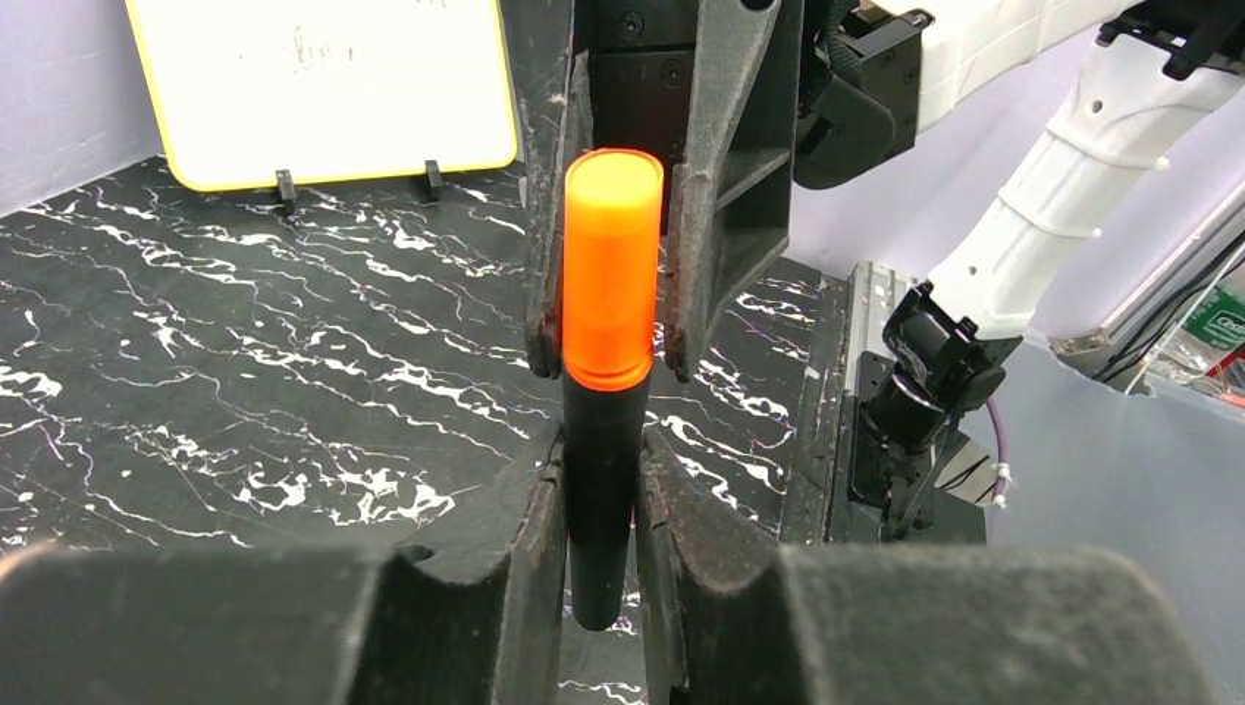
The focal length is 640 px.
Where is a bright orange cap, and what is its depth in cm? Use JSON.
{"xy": [615, 176], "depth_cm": 9.5}
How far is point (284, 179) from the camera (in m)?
0.615
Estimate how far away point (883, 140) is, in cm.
26.2
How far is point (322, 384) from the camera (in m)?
0.482
